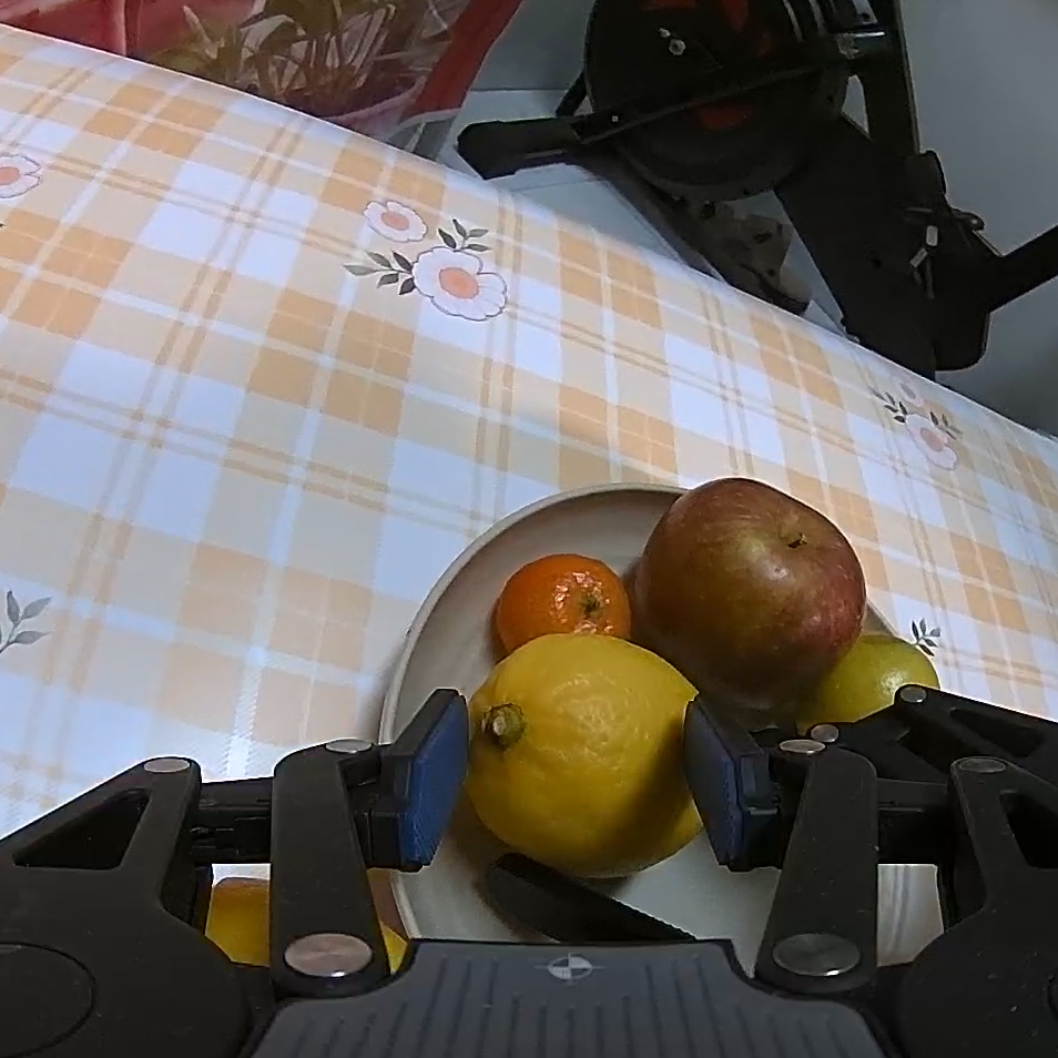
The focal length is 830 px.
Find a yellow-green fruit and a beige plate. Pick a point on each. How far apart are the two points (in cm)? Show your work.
Yellow-green fruit: at (573, 762), depth ≈ 14.5 cm
Beige plate: at (603, 521), depth ≈ 24.0 cm
Gap in the image plane ≈ 4.3 cm
Depth gap = 24.0 − 14.5 = 9.5 cm
Total distance = √(gap in the image plane² + depth gap²) = √(4.3² + 9.5²) = 10.4 cm
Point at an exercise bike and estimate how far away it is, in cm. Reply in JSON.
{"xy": [728, 41], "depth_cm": 110.0}
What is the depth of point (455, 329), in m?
0.290
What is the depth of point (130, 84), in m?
0.284
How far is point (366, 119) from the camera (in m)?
0.784
